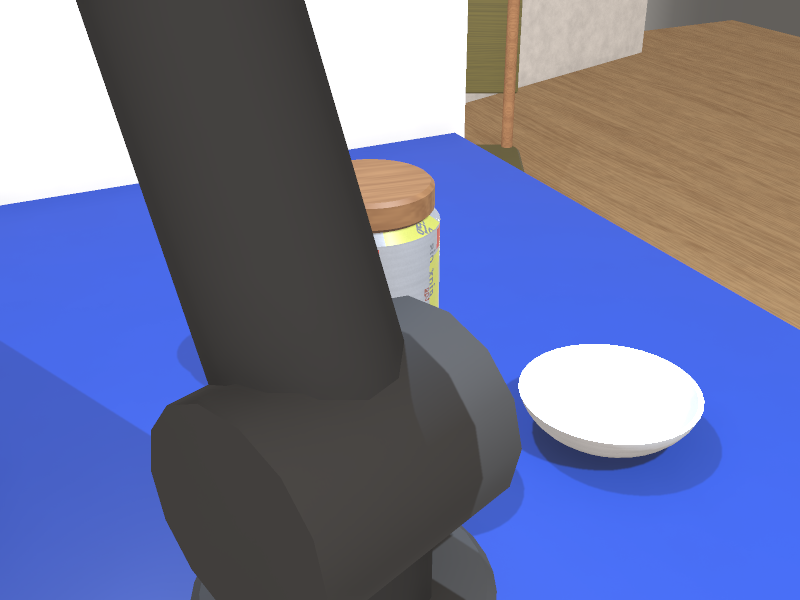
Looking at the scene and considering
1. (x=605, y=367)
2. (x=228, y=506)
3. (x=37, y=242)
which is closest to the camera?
(x=228, y=506)

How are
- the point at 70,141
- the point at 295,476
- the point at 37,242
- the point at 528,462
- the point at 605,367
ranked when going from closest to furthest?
the point at 295,476 → the point at 528,462 → the point at 605,367 → the point at 37,242 → the point at 70,141

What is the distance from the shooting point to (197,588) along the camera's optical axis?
380 millimetres

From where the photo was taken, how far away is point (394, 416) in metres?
0.317

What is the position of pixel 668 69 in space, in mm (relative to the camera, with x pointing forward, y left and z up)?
(4818, -1377, 1182)

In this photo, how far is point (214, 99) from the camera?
0.289m

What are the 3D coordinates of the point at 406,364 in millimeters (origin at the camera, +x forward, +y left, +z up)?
(334, -2, -23)

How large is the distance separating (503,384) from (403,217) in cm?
11.8

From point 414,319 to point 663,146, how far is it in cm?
360.1

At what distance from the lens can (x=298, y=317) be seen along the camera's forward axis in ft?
1.001

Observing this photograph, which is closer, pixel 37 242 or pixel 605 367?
pixel 605 367

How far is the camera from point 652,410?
538 mm

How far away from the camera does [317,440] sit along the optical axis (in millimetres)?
299

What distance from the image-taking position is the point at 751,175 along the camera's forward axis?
11.317ft

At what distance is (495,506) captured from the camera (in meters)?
0.474

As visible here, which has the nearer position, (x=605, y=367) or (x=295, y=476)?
(x=295, y=476)

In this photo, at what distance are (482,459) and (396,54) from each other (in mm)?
674

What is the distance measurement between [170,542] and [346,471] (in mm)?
189

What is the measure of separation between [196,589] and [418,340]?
14.0 cm

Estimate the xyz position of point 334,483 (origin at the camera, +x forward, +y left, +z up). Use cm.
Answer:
(29.6, 2.1, -5.8)

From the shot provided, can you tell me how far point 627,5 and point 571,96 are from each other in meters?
0.880

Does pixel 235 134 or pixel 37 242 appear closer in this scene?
pixel 235 134

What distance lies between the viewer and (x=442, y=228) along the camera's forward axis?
30.86 inches
